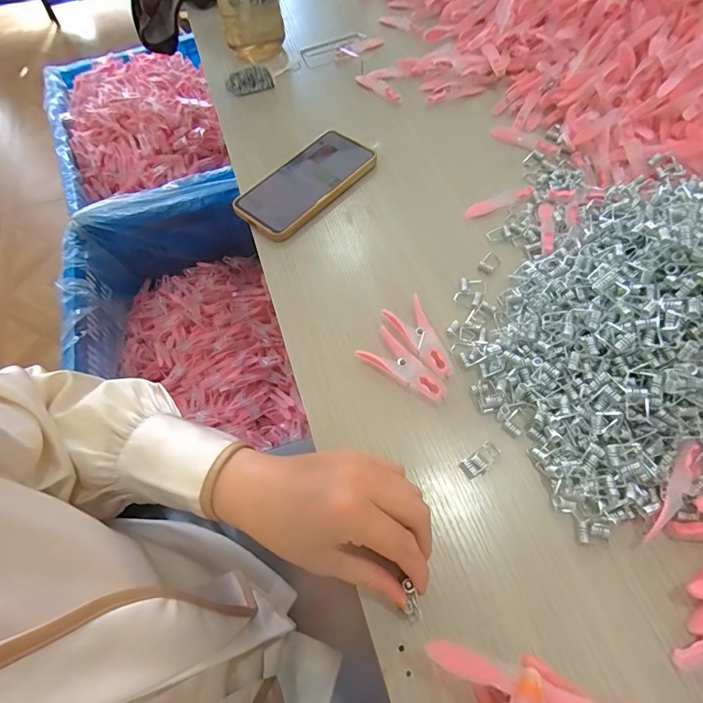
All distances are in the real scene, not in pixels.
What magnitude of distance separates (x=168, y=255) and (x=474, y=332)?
2.919 ft

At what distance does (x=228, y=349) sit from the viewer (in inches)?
36.71

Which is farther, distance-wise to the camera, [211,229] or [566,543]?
[211,229]

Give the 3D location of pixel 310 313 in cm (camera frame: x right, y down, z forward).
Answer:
(-3.8, -3.5, 39.0)

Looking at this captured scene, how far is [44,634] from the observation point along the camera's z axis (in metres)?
0.180

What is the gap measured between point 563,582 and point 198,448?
26.3 cm

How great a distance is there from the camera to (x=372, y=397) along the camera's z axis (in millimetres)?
345

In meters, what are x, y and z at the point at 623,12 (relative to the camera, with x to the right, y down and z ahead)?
(0.313, -0.390, 0.486)

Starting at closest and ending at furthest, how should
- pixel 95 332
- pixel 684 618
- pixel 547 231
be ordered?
1. pixel 684 618
2. pixel 547 231
3. pixel 95 332

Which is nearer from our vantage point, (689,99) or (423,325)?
(423,325)

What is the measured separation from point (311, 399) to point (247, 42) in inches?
20.42

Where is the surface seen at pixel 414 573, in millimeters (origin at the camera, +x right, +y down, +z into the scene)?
(37, 132, 251)

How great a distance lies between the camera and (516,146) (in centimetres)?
47.3

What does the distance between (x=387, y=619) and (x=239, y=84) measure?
1.945 feet

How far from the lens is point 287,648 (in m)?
0.409

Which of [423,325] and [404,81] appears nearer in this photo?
[423,325]

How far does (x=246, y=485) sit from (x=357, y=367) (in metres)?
0.133

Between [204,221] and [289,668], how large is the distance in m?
0.869

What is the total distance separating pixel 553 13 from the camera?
0.526 meters

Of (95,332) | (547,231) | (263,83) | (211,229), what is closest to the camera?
(547,231)

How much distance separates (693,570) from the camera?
0.910ft

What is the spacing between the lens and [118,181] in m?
1.000

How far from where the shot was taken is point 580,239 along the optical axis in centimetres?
37.8
